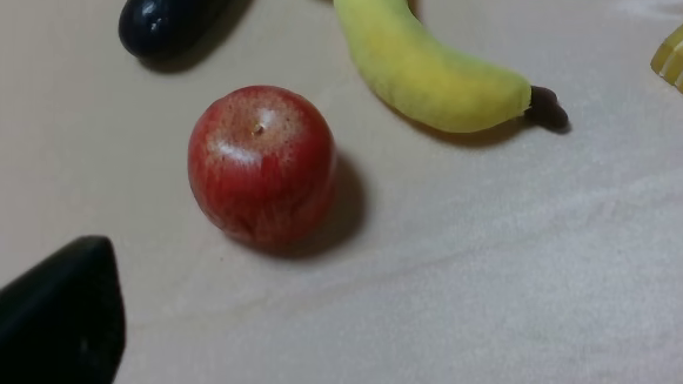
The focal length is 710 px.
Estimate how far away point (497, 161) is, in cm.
40.5
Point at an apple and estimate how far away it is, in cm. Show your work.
Position in the image: (261, 161)
Endpoints: (261, 86), (261, 248)
Span in the image = 248 - 86 = 162 px
Physical span: about 8.2 cm
Depth = focal length * physical span / span in the image = 710 * 8.2 / 162 = 35.9 cm
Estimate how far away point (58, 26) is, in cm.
45.7
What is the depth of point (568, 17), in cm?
45.8
